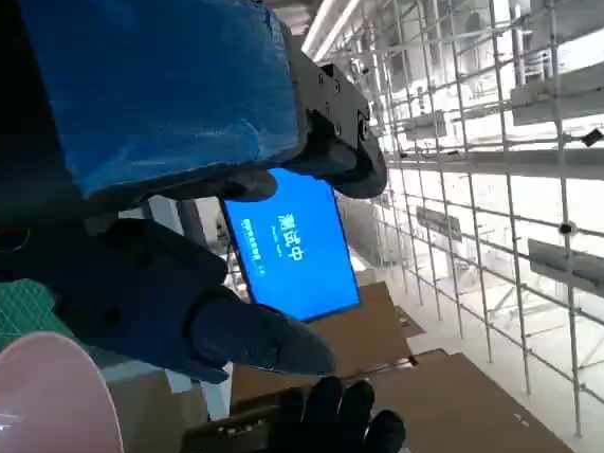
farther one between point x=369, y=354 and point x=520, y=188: Point x=369, y=354.
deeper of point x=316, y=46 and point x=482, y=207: Point x=316, y=46.
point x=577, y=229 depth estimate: 2.61 metres.
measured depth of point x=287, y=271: 1.21 metres.
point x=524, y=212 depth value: 3.11 metres.
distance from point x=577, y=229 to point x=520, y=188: 0.58 metres.
